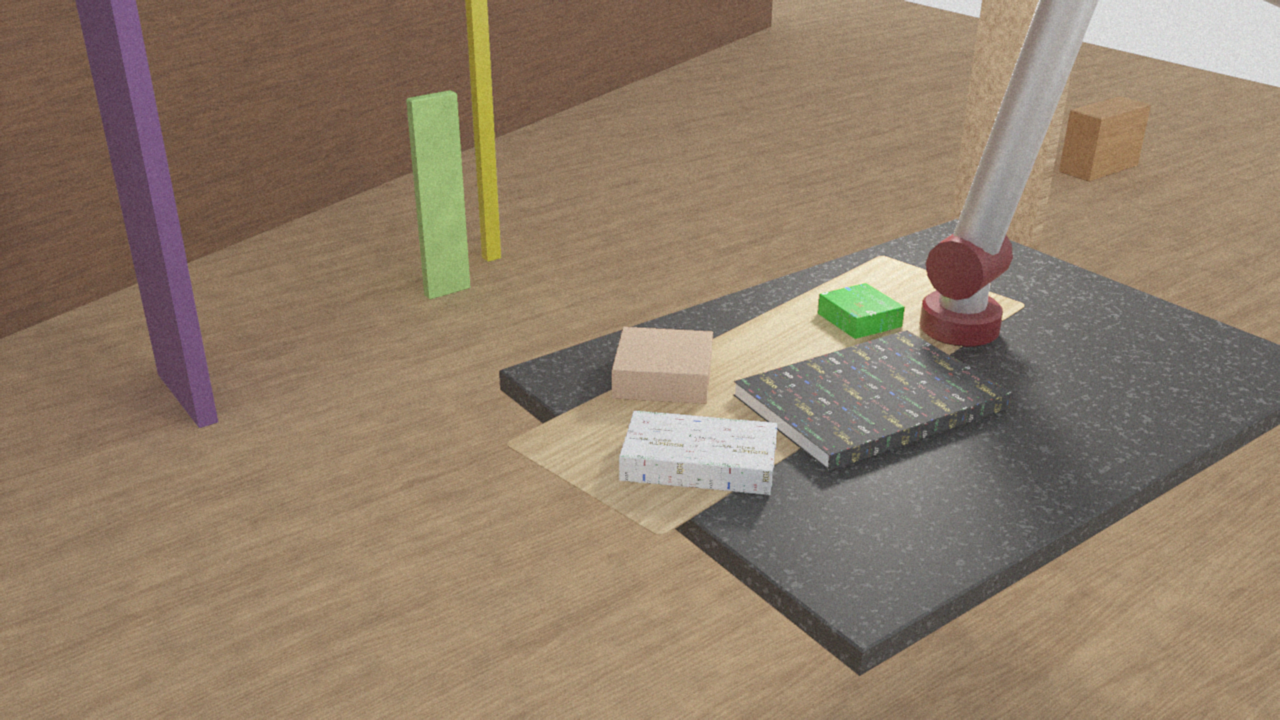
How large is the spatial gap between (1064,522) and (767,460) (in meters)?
0.27

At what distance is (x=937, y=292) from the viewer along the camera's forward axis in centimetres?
140.0

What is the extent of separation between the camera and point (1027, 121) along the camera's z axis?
1218mm

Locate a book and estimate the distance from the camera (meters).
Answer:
[870, 398], 1.215 meters

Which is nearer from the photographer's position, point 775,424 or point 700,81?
point 775,424

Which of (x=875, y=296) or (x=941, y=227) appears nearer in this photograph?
(x=875, y=296)

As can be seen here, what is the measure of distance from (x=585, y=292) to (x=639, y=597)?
1303 mm

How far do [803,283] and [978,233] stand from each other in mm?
269

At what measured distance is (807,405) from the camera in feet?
3.94

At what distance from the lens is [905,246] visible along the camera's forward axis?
1.61 m

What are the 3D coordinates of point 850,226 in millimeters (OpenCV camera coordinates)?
(667, -423, 3718)

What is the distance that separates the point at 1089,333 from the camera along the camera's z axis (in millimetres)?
1389

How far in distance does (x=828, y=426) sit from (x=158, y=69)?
2657mm

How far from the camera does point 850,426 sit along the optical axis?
116.7cm

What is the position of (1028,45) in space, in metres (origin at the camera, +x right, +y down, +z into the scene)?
(0.393, -0.318, 1.189)

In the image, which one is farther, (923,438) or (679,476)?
(923,438)

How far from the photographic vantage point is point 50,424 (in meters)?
2.66

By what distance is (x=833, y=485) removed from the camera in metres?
1.11
